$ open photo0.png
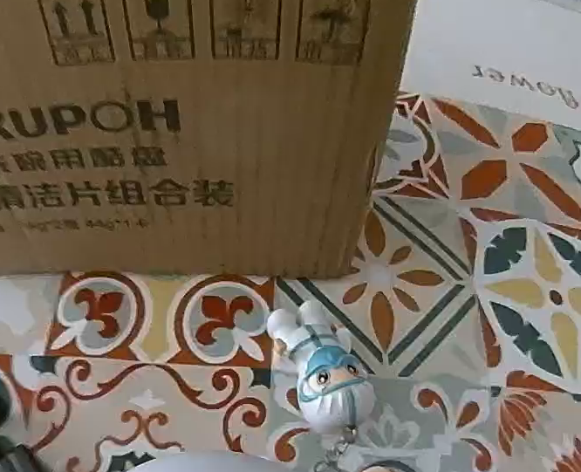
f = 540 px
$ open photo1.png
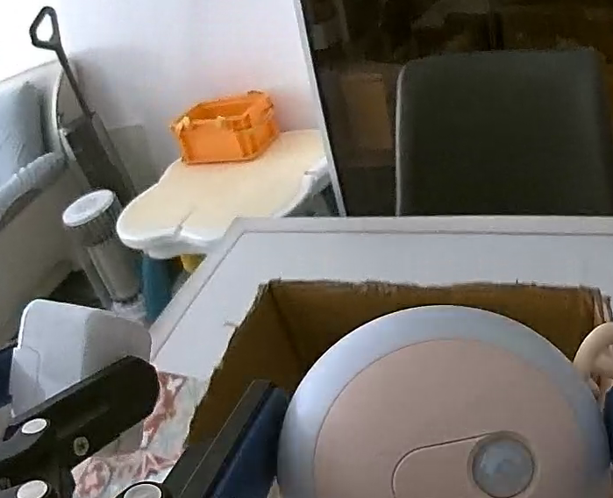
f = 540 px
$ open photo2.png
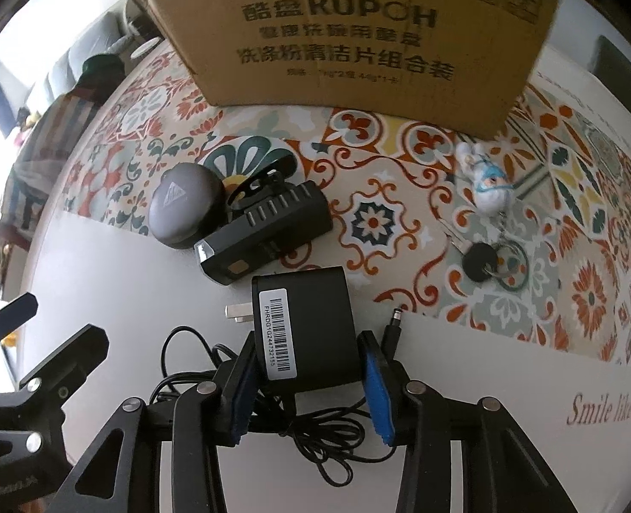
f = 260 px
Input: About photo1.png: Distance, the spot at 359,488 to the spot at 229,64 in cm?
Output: 174cm
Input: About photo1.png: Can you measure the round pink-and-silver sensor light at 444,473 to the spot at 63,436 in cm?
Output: 9cm
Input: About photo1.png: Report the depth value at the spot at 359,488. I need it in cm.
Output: 9cm
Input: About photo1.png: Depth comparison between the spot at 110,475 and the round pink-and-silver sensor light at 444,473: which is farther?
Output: the spot at 110,475
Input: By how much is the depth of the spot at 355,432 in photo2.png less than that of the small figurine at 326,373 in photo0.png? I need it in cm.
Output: 7cm
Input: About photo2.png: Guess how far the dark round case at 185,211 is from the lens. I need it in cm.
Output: 13cm
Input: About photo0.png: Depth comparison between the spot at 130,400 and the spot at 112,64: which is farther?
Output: the spot at 130,400
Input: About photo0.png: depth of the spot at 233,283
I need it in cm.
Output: 22cm
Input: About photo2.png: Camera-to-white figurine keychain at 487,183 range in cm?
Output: 12cm
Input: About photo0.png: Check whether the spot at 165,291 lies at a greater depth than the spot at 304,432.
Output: yes
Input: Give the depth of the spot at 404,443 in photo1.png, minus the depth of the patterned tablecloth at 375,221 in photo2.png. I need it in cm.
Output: -5cm
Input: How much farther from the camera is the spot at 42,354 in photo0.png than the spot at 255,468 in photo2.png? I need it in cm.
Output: 8cm
